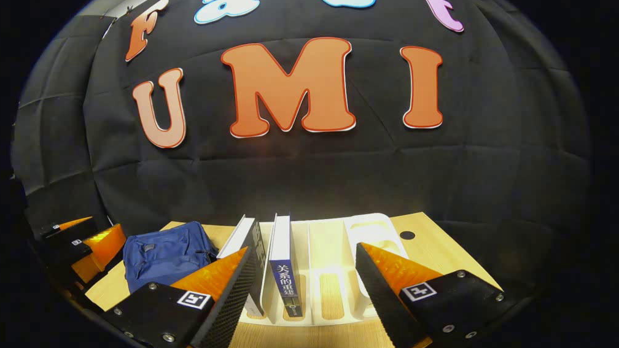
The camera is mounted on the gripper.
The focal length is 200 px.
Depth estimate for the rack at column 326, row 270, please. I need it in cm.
47.6cm
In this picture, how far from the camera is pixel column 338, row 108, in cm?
50.8cm
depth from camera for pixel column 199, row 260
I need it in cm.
41.4cm
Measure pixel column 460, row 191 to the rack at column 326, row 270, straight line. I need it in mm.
649mm
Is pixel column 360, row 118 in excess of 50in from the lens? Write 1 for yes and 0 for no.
0
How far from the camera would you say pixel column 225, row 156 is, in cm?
57.8cm
